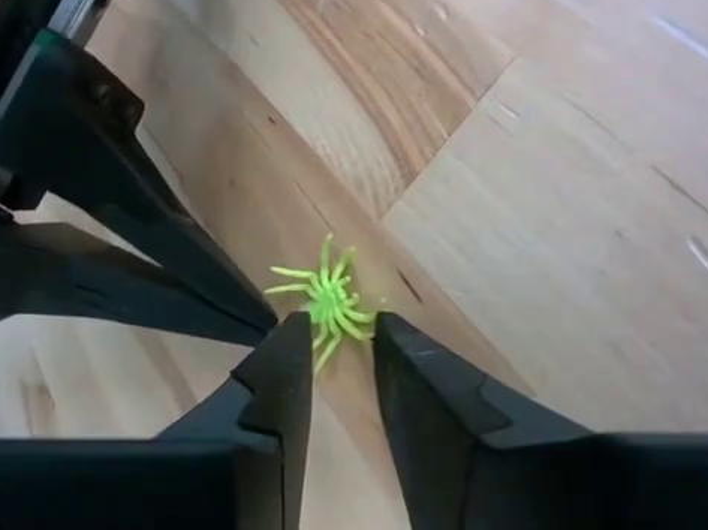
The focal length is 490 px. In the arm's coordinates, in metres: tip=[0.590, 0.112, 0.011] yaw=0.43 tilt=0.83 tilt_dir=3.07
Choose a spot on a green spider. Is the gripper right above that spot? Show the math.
Green spider: at (333, 300)
Going straight down, the gripper lands at: (368, 341)
Error right in the picture ≈ -0.010 m
Error up in the picture ≈ 0.009 m
Picture right, in the arm's axes = (cos(yaw), sin(yaw)) = (cos(0.43), sin(0.43)) = (0.909, 0.417)
Picture up, in the arm's axes = (-sin(yaw), cos(yaw)) = (-0.417, 0.909)
Move = error right × picture right + error up × picture up = -0.010 × (0.909, 0.417) + 0.009 × (-0.417, 0.909) = (-0.013, 0.004) m
Goal = tip + move = (0.590, 0.112) + (-0.013, 0.004) = (0.577, 0.116) m
Length of the move = √((-0.013)² + 0.004²) = 0.014 m
Lined up (within 0.02 m)? 0.014 < 0.02, so yes
